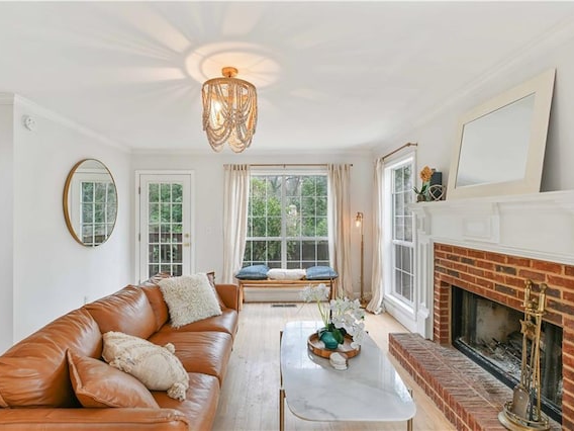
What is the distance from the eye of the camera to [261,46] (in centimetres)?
204

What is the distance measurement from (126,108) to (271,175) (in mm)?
2595

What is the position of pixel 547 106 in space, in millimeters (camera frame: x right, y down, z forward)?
(1513, -633, 1962)

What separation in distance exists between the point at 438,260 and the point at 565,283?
138cm

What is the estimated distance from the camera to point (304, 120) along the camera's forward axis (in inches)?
145

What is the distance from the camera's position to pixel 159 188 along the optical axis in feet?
17.7

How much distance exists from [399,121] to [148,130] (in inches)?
119

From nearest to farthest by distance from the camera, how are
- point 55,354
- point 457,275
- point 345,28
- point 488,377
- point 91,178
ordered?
1. point 55,354
2. point 345,28
3. point 488,377
4. point 457,275
5. point 91,178

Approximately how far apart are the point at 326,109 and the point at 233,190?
7.87ft

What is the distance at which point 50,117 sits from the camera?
3352 millimetres

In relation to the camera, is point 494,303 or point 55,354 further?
point 494,303

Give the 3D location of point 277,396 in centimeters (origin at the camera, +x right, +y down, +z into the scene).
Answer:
(-7, 138, 254)

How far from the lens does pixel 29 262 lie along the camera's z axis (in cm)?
307

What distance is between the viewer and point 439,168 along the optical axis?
324cm

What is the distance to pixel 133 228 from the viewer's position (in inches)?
211

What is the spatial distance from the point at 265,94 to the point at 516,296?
2.40 m

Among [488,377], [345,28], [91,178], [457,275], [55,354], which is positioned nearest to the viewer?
[55,354]

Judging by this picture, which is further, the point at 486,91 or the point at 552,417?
the point at 486,91

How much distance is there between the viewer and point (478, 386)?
2.30 metres

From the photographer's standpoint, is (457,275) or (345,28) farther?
(457,275)

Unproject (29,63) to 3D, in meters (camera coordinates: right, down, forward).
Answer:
(-1.79, -1.06, 2.27)

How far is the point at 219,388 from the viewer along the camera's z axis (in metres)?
2.00

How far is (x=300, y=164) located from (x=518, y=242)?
3.65 m
